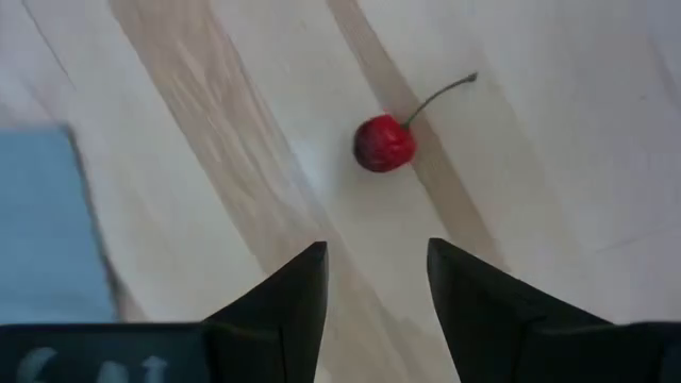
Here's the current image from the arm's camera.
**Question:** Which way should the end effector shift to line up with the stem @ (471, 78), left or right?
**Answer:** That's right.

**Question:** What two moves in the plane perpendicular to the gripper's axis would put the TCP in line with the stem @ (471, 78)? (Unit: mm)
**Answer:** In gripper coordinates, pointing the fingers straight at the stem @ (471, 78) calls for a shift of 38 millimeters right and 53 millimeters up.

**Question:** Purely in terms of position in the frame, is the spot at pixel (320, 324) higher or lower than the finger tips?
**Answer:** The spot at pixel (320, 324) is lower in the frame.

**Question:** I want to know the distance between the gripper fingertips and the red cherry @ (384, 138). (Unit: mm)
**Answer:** The fingertips are 43 millimeters from the red cherry @ (384, 138).

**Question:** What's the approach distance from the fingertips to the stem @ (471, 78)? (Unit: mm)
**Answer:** About 41 millimeters.

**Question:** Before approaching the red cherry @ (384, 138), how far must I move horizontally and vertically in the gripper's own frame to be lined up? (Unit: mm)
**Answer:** The sideways and vertical offset from the gripper's axis to the red cherry @ (384, 138) is 5 millimeters right and 31 millimeters up.

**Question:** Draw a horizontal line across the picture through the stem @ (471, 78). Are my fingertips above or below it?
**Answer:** The fingertips appear below the stem @ (471, 78) in the picture.

